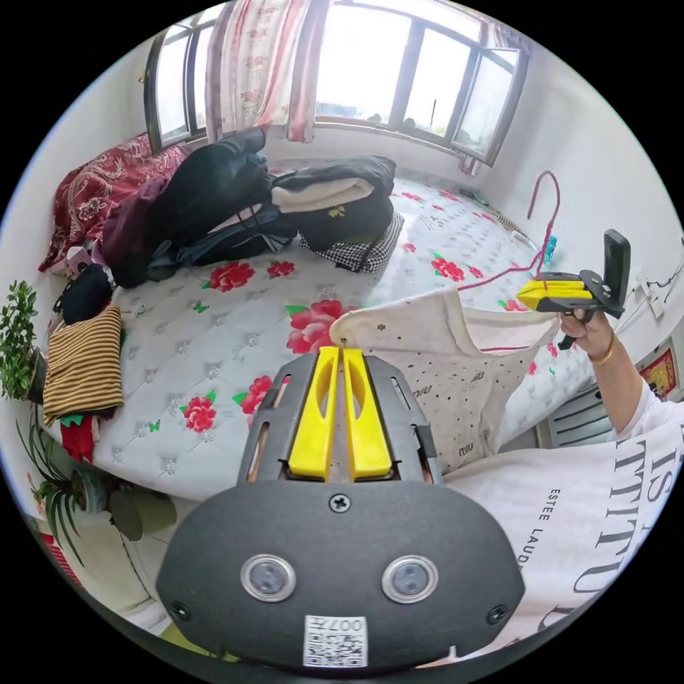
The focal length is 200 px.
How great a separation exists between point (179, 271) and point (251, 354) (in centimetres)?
47.6

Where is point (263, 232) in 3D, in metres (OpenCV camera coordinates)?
(-0.241, -0.346, 0.518)

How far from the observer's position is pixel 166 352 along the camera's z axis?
39.3 centimetres

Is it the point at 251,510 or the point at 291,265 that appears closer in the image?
the point at 251,510

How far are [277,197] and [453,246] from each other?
2.521 feet

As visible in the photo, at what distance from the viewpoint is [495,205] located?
4.281 feet

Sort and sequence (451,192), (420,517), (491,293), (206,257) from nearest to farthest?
1. (420,517)
2. (206,257)
3. (491,293)
4. (451,192)

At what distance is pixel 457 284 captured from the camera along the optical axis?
62.6cm

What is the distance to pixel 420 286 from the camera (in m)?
0.59

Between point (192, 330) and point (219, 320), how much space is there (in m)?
0.08

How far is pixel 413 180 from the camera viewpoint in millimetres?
1313

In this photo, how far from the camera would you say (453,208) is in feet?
3.54

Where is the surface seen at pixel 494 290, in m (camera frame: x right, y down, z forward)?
(0.614, -0.233, 0.660)

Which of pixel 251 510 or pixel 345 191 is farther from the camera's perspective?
pixel 345 191

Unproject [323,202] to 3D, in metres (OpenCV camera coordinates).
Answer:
(-0.052, -0.382, 0.447)

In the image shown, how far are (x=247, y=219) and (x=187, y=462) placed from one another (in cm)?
61.4

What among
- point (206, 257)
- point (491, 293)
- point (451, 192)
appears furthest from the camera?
point (451, 192)

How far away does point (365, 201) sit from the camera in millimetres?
454

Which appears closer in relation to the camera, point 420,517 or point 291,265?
point 420,517

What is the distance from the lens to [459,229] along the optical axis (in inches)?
34.93

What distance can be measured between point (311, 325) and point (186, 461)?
41.1cm

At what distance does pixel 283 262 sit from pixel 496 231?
1465 mm

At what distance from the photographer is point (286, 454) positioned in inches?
2.47
